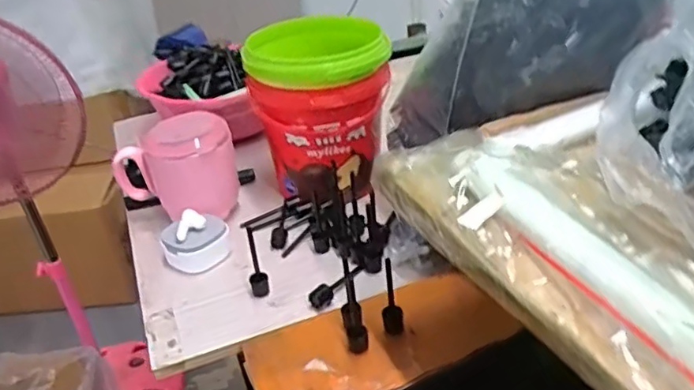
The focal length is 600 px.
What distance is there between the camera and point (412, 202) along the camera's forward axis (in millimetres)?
345

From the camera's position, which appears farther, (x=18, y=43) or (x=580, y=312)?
(x=18, y=43)

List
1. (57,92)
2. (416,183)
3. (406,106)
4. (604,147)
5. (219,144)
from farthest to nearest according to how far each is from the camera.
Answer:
(57,92) > (219,144) > (406,106) > (416,183) > (604,147)

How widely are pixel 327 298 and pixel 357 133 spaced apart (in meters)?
0.163

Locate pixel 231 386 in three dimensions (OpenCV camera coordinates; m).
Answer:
(-0.253, 0.420, 1.315)

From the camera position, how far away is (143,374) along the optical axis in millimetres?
1318

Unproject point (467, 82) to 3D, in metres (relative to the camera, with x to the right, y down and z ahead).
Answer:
(0.085, -0.080, 0.424)

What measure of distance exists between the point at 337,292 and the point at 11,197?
76.0 centimetres

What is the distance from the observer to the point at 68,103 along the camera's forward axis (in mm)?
1014

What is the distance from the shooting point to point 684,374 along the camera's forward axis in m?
0.206

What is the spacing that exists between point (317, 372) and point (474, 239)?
0.170 metres

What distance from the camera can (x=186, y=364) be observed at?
1.442 feet

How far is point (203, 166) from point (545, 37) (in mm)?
310

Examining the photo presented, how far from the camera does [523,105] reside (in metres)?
0.428

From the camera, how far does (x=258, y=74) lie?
51.7cm

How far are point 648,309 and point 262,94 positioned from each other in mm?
383

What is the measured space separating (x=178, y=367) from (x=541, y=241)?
286mm

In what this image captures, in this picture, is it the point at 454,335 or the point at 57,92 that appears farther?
the point at 57,92

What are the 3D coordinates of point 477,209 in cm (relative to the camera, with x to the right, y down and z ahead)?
(6.8, 0.8, 31.0)

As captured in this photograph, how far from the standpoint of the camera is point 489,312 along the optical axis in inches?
16.44

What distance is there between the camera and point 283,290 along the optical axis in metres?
0.489

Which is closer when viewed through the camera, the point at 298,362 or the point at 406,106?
the point at 298,362

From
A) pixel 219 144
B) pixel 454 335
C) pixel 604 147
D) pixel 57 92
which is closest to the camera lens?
pixel 604 147
